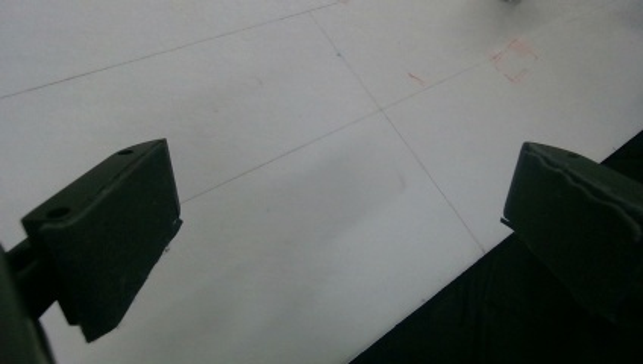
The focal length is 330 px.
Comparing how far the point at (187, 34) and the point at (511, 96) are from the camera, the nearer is the point at (187, 34).
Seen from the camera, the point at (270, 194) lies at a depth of 17 cm.
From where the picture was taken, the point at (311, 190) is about 18 cm away.
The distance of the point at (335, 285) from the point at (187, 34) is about 17 cm.
